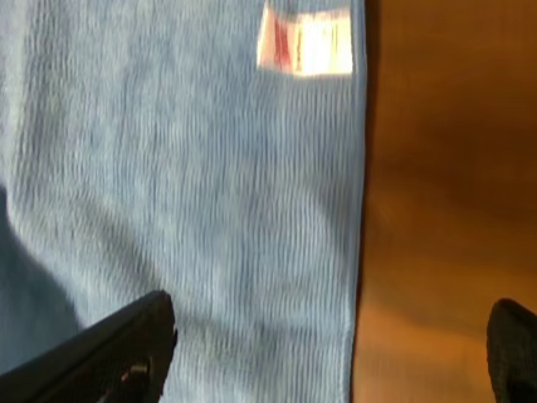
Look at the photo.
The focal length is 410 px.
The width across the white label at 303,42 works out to 2.4 centimeters.
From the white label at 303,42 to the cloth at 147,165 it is 7.9 centimeters.
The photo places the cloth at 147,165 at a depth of 16.4 centimeters.
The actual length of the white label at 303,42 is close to 3.6 centimeters.
